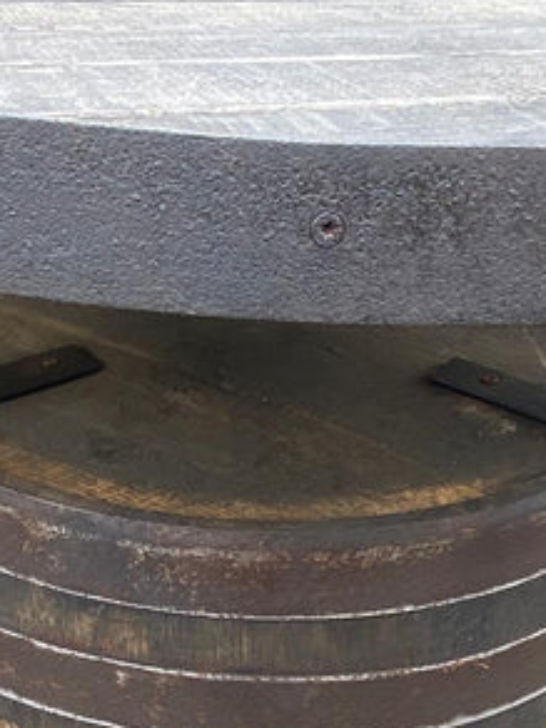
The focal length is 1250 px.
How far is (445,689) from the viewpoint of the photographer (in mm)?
1050

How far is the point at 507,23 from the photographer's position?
112 cm

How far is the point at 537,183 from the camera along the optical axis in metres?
0.72

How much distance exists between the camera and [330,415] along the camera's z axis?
126 centimetres

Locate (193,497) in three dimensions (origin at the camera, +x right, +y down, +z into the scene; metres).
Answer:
(-0.07, 0.12, 1.11)

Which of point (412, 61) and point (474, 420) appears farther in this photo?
point (474, 420)

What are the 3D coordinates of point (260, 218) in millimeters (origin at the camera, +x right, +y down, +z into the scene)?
(-7, -79, 710)

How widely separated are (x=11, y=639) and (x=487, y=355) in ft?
2.07

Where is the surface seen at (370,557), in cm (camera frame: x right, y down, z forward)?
(8, 16, 100)

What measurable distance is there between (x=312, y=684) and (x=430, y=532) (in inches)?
6.4

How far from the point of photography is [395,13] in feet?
3.77

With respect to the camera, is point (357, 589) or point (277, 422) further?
point (277, 422)

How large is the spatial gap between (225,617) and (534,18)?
0.59 meters

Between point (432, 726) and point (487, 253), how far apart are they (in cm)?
50

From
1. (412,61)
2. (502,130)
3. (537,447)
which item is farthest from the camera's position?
(537,447)

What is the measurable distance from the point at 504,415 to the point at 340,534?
1.07 ft

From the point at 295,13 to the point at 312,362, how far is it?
38 cm

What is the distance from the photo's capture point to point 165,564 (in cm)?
100

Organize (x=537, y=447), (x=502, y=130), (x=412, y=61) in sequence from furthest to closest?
(x=537, y=447), (x=412, y=61), (x=502, y=130)

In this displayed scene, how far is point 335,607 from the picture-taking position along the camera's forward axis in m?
1.00

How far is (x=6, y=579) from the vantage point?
1.05 metres

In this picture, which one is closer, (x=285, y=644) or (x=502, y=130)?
(x=502, y=130)

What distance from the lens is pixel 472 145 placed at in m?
0.71
